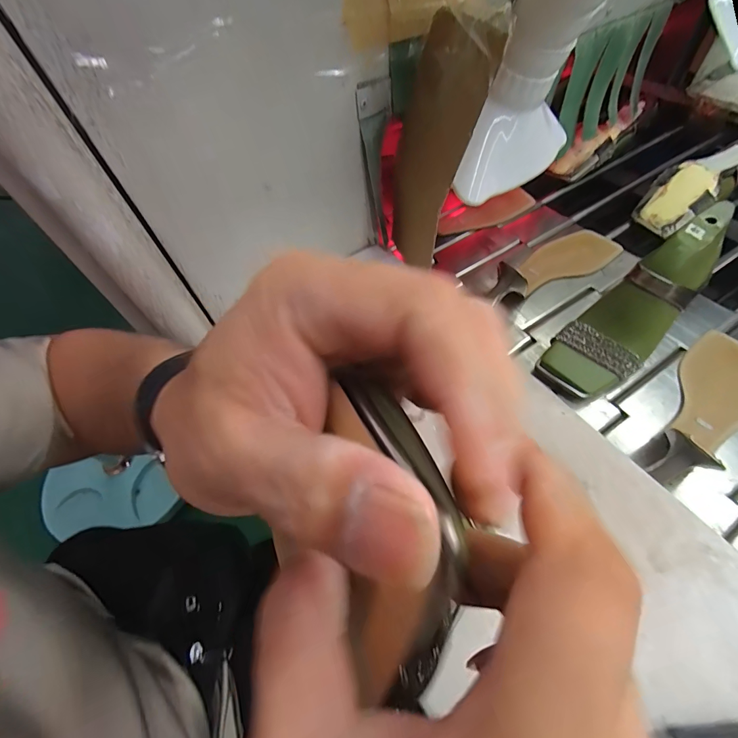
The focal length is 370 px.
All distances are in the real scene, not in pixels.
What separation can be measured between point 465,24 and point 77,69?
11.53 inches

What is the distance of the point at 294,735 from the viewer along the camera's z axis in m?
0.088

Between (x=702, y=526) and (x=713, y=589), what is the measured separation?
46 millimetres

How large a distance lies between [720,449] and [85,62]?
627mm

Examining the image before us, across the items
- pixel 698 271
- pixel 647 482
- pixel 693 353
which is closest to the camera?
pixel 647 482

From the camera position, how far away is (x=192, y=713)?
0.973 feet

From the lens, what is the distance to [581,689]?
0.069 meters

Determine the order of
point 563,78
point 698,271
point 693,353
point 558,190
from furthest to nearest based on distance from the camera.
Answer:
point 558,190 > point 563,78 > point 693,353 > point 698,271

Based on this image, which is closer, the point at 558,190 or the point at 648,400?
the point at 648,400

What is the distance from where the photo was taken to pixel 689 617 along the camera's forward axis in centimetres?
26.2

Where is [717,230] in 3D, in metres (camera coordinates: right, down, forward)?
(0.348, -0.139, 0.362)

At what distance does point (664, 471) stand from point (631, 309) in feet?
0.553

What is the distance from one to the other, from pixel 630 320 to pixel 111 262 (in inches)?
20.37

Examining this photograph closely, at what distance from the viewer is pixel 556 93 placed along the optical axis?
510 millimetres

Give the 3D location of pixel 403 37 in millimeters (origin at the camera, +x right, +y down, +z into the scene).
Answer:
(34, -315, 346)

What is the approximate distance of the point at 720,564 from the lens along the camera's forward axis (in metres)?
0.275

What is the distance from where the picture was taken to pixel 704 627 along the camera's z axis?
0.847ft

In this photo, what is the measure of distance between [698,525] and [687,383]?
0.187 metres

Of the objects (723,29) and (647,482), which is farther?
(723,29)

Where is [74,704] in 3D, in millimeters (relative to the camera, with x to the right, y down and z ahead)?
(-175, 199, 227)

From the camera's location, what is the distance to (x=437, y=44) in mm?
333

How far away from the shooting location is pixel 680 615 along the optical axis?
0.263m

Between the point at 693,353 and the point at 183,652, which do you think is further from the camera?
the point at 693,353
